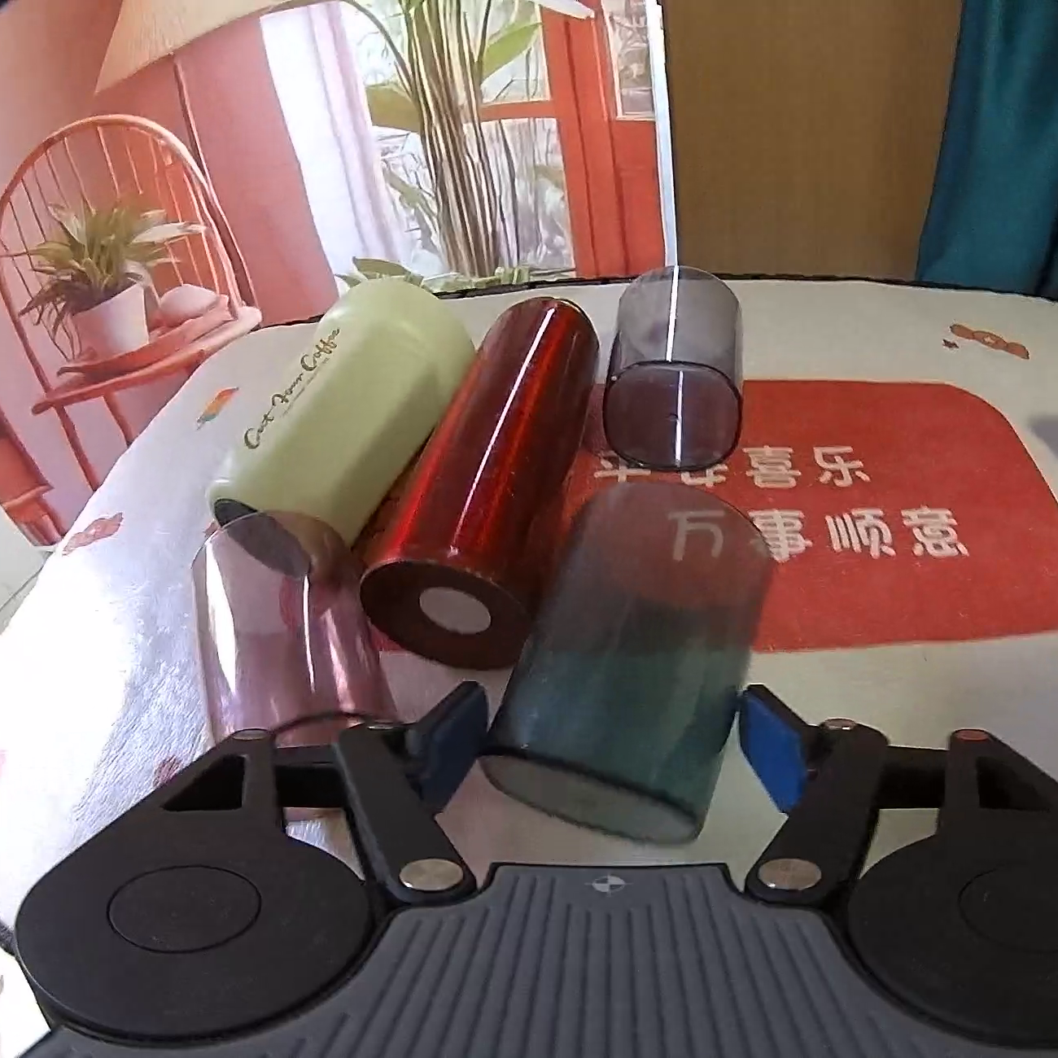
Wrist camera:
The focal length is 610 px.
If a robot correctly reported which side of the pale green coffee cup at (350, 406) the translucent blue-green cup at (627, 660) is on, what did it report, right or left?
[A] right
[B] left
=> [A] right
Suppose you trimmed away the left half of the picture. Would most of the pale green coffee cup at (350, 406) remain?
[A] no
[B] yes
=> [A] no
